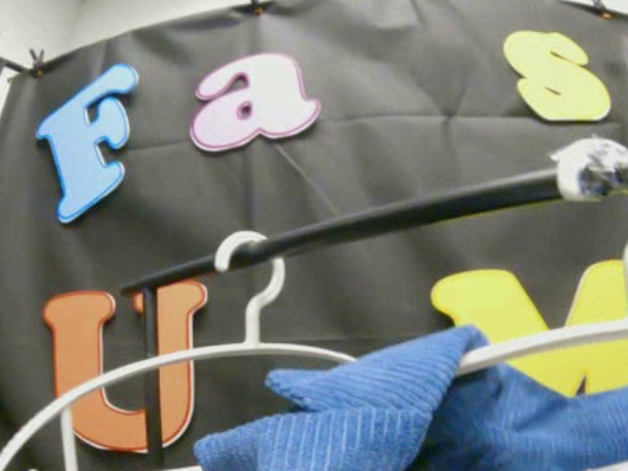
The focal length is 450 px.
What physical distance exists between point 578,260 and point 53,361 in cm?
85.5

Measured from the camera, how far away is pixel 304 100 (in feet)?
2.41

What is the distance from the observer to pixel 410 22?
0.80 metres

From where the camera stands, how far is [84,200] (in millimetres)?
708

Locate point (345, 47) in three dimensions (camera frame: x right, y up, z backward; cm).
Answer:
(6.9, 41.6, -79.2)

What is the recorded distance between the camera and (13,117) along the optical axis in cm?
78.6

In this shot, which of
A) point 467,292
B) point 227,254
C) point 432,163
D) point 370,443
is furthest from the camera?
point 432,163

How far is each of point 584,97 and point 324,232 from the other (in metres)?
0.70

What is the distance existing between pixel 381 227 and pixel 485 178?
0.48 meters

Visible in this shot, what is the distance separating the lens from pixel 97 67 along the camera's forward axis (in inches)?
32.39

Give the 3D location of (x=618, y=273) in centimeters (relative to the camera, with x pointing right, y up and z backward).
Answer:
(45.4, -3.2, -54.7)

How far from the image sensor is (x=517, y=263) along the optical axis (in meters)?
0.59

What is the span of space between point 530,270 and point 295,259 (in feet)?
1.12

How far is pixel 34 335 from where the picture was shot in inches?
24.76

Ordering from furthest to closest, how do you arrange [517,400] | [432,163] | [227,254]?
[432,163]
[227,254]
[517,400]

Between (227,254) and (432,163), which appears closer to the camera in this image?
(227,254)

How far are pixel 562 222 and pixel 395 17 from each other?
0.55 m

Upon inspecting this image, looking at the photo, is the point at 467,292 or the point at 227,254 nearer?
the point at 227,254

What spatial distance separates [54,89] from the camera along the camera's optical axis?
32.05 inches

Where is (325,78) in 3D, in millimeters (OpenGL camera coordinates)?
(28, 324, -759)

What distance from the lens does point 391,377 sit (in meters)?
0.13

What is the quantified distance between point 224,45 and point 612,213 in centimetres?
76.9

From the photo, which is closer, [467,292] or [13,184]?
[467,292]
